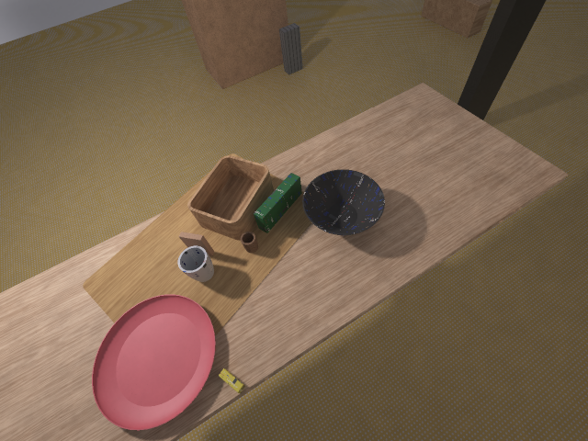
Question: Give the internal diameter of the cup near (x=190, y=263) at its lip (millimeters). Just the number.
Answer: 57

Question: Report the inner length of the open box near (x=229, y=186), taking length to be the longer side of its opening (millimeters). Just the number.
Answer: 183

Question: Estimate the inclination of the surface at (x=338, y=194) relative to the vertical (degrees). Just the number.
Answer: 44

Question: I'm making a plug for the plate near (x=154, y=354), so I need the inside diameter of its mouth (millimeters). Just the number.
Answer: 255

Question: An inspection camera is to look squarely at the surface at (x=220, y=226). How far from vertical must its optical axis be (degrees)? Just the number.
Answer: 90

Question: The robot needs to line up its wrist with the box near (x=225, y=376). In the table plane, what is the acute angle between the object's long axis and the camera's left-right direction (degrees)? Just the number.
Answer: 35

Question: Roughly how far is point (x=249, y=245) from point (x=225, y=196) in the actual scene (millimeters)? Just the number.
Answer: 208

